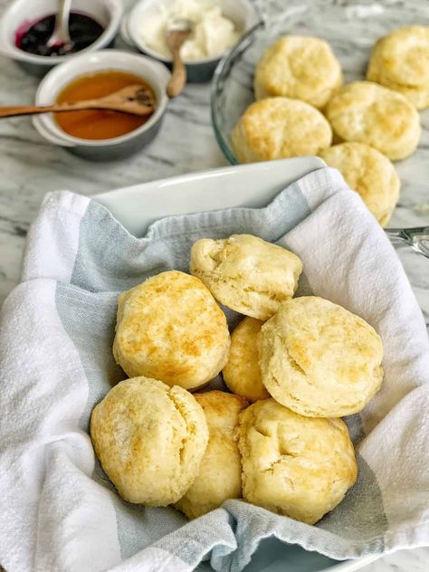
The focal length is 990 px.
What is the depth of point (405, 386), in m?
0.507
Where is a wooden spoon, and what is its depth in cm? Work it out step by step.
Pixel: (175, 49)
Edges: (174, 97), (180, 19)
Apparent span = √((180 − 174)² + (97 − 19)²) = 78 px
Actual span ≈ 6.1 cm
Depth = focal length × actual span ÷ apparent span = 990 × 6.1 ÷ 78 = 77.4 cm
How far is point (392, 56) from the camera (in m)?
0.721
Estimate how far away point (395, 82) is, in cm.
72.5
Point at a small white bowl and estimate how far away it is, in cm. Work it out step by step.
Pixel: (90, 68)
Edges: (33, 122), (166, 82)
Apparent span = √((166 − 33)² + (122 − 82)²) = 139 px
Actual span ≈ 10.2 cm
Depth = focal length × actual span ÷ apparent span = 990 × 10.2 ÷ 139 = 72.6 cm
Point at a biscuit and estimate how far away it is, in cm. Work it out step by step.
Pixel: (319, 358)
Edges: (264, 324), (375, 393)
Apparent span = √((375 − 264)² + (393 − 324)²) = 131 px
Actual span ≈ 6.6 cm
Depth = focal length × actual span ÷ apparent span = 990 × 6.6 ÷ 131 = 49.9 cm
